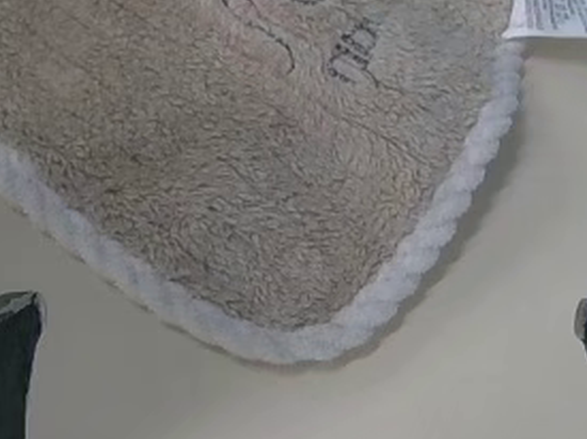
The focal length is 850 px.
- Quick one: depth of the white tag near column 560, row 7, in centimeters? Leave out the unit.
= 26.3
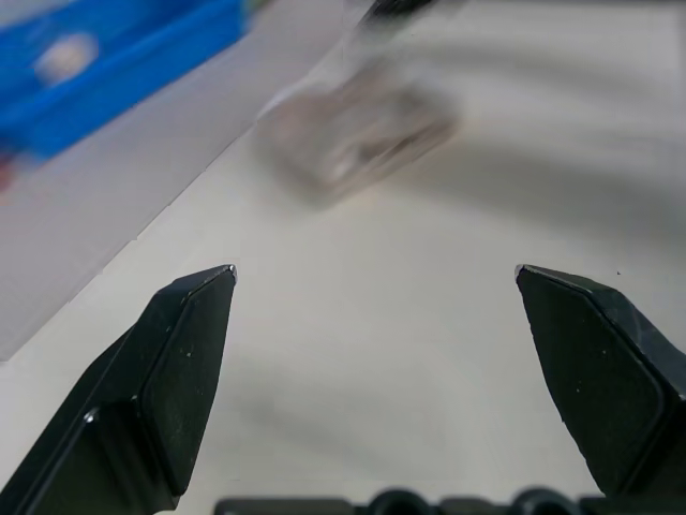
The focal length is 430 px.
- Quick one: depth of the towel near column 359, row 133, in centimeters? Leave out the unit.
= 35.9
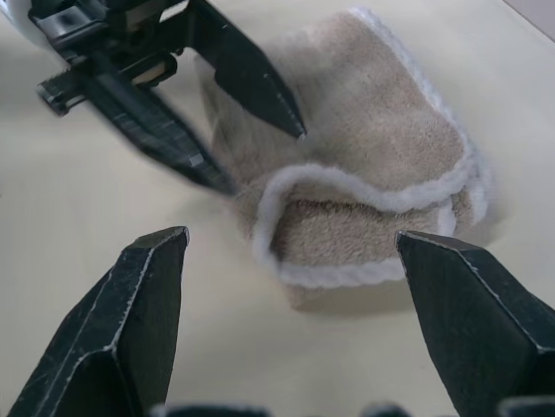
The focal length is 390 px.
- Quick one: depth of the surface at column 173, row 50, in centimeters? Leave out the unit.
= 17.3
